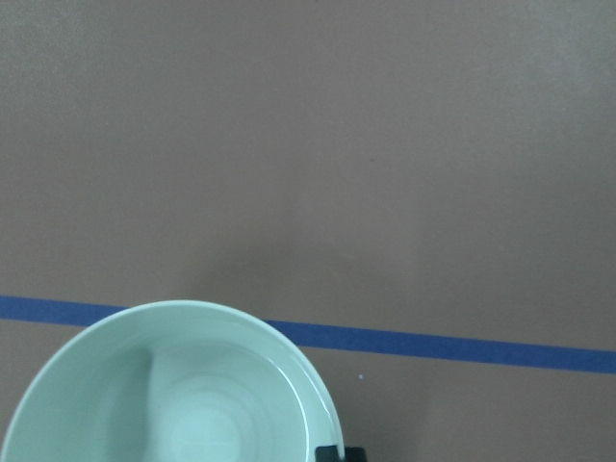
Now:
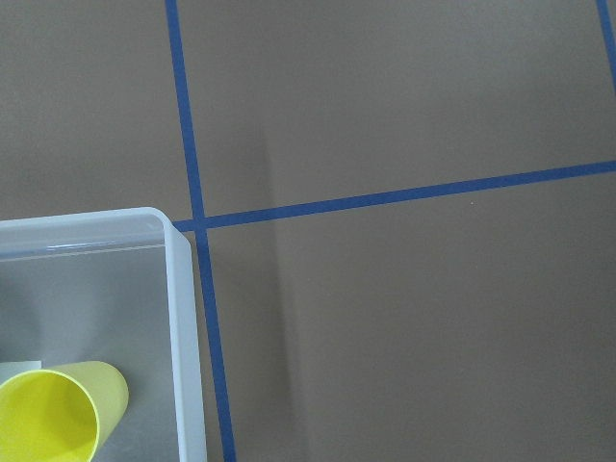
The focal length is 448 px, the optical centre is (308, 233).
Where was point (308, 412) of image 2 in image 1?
out of view
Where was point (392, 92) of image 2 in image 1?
[274, 125]
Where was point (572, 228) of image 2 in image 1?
out of view
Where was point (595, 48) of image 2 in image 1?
out of view
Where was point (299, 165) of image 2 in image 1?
[57, 221]
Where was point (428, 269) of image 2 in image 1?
out of view
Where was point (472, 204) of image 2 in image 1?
[373, 378]
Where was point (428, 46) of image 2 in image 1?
[367, 55]
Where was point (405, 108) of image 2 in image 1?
[292, 160]
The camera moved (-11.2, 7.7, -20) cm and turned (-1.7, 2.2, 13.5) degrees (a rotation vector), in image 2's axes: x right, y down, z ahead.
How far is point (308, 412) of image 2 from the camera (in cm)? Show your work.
In image 1: out of view, so can't triangulate
Depth ≈ 38.0 cm
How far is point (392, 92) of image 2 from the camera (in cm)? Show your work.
In image 1: (274, 125)
Lens distortion: small
Corrected for the turn = (274, 125) rotated by (1.7, -2.2, -13.5) degrees = (230, 124)
Disparity in x = 230 − 392 = -162 px
Pixels from centre = 230 − 308 = -78 px
Depth = (focal length × move right − pixels from centre × move ahead) ÷ disparity = (448 × (-11.2) − (-78) × (-20)) ÷ (-162) = (-5017.6 − 1560) ÷ (-162) = -6577.6 ÷ (-162) = 40.6 cm
